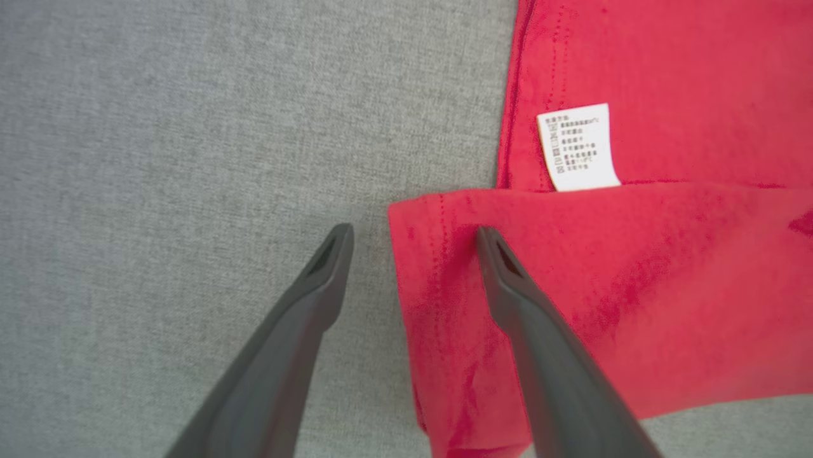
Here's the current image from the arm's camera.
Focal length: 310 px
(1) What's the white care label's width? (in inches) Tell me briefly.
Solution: Best guess: 1.0 inches.
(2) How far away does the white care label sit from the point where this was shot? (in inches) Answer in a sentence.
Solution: I'd estimate 4.5 inches.
